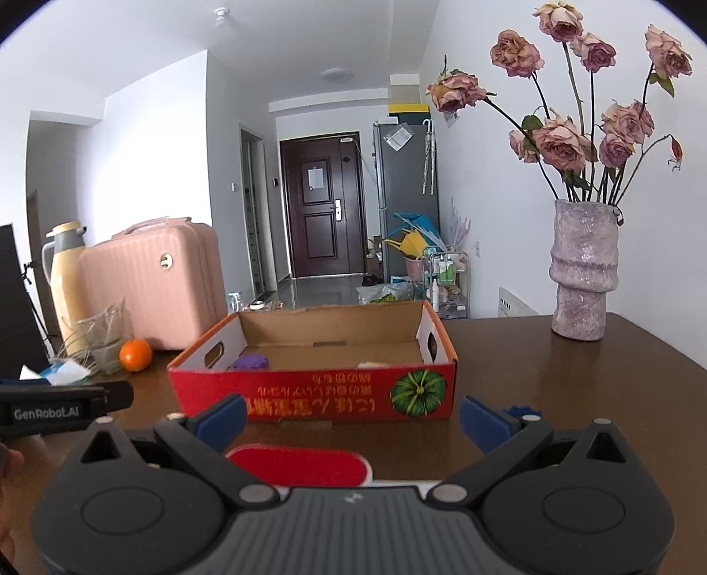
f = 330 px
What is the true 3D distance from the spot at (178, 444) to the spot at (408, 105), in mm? 3391 mm.
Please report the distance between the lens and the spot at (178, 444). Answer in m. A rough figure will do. 0.07 m.
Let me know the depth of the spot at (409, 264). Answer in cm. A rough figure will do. 274 cm.
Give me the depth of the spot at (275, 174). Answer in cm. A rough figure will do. 425 cm.
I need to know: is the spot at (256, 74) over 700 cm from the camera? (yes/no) No.
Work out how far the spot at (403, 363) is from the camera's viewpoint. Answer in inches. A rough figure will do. 19 in.
